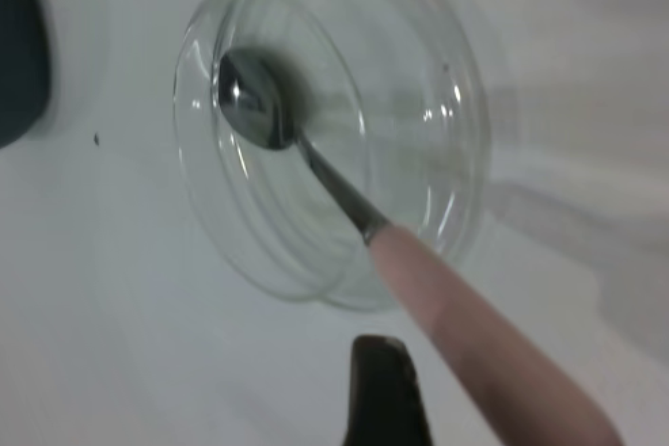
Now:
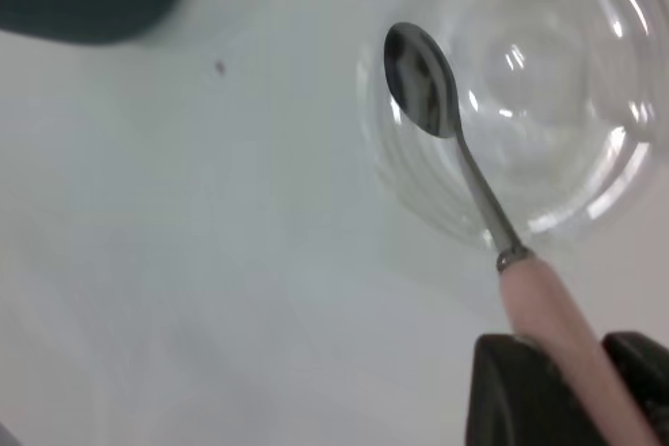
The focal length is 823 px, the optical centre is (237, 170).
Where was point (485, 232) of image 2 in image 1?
[332, 248]
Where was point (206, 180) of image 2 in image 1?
[115, 258]
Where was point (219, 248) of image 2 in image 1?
[144, 325]
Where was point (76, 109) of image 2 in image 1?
[8, 214]
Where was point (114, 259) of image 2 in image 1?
[77, 358]
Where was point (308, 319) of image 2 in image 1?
[231, 382]
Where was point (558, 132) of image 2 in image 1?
[353, 119]
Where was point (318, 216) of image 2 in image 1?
[204, 269]
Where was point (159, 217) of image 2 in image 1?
[94, 306]
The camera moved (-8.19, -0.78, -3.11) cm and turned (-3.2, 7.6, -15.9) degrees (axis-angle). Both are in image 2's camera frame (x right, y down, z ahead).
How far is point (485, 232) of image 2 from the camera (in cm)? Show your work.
Same point in image 1: (332, 248)
Lens distortion: small
With the camera's turn undone = (332, 248) rotated by (3.2, -7.6, 15.9) degrees = (205, 210)
Parallax in x = 205 − 485 = -280 px
Pixels from centre = 205 − 237 = -32 px
Depth = (focal length × move right − pixels from centre × move ahead) / parallax = (823 × (-8.19) − (-32) × (-3.11)) / (-280) = (-6740.37 − 99.52) / (-280) = -6839.89 / (-280) = 24.4 cm
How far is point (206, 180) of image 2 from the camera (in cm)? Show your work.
Same point in image 1: (115, 258)
Lens distortion: small
With the camera's turn undone = (115, 258) rotated by (3.2, -7.6, 15.9) degrees = (-11, 161)
Parallax in x = -11 − 206 = -217 px
Pixels from centre = -11 − 237 = -248 px
Depth = (focal length × move right − pixels from centre × move ahead) / parallax = (823 × (-8.19) − (-248) × (-3.11)) / (-217) = (-6740.37 − 771.28) / (-217) = -7511.65 / (-217) = 34.6 cm
